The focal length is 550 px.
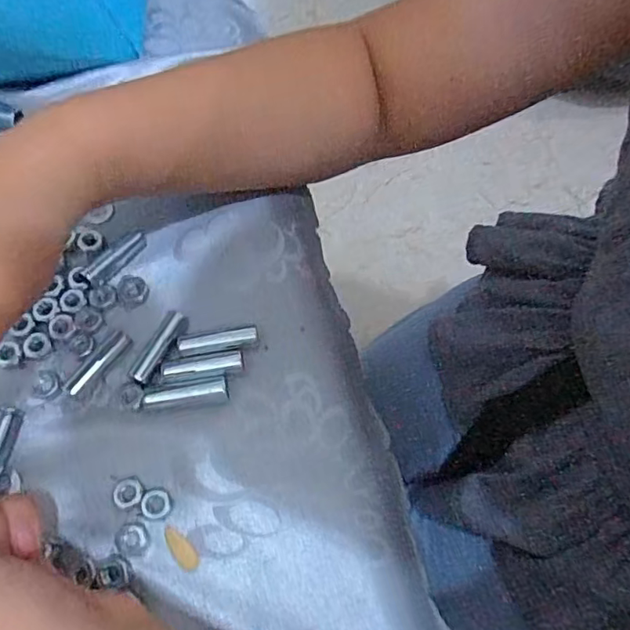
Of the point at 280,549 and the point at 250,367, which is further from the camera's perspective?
the point at 250,367

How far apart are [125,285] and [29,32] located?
146 mm

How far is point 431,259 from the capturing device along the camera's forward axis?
1180 mm

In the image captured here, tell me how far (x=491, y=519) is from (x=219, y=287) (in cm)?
27.6

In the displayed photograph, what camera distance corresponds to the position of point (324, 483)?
0.260 metres

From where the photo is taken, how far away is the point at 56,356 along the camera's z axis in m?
0.273

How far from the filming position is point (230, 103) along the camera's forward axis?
0.870ft

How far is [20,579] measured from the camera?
16.3 cm

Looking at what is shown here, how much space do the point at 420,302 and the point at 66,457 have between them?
0.967m

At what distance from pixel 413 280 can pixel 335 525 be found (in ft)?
3.129

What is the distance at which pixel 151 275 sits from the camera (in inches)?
11.53

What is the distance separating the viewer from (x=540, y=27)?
28.8cm

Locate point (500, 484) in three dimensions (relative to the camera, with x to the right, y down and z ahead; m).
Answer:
(0.140, 0.128, 0.417)

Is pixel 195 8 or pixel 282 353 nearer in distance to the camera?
pixel 282 353

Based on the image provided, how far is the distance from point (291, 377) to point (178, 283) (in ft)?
0.257

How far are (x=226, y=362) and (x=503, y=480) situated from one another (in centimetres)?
25.8

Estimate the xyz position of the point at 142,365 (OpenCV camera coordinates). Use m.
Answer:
(-0.084, 0.025, 0.269)

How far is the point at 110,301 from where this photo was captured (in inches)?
11.24

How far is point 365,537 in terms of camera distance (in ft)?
0.823

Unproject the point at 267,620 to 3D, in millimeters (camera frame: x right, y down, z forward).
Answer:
(-20, 129, 234)

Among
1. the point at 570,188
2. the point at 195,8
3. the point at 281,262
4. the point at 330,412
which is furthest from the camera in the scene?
the point at 570,188

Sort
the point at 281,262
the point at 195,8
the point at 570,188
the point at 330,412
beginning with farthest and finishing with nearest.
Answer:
the point at 570,188, the point at 195,8, the point at 281,262, the point at 330,412
